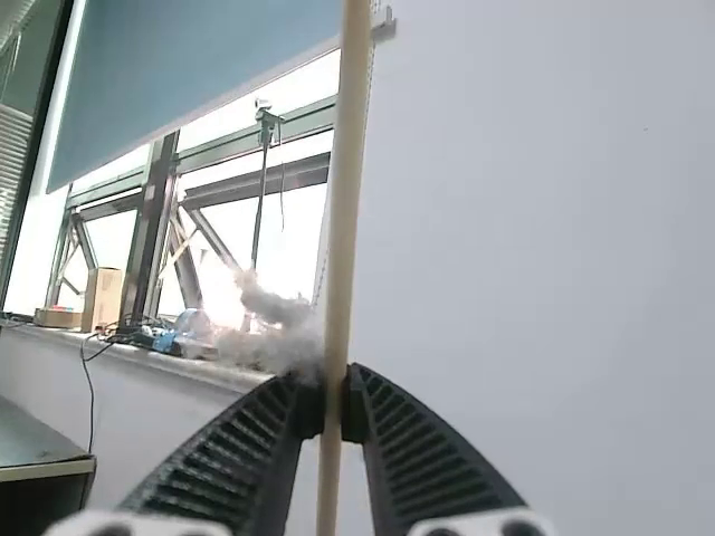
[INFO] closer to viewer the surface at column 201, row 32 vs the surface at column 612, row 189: the surface at column 612, row 189
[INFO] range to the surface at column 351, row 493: 61.3 cm
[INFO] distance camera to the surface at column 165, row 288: 126.5 cm
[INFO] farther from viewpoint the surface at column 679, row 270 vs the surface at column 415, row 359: the surface at column 415, row 359
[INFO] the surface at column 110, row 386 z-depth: 109.3 cm
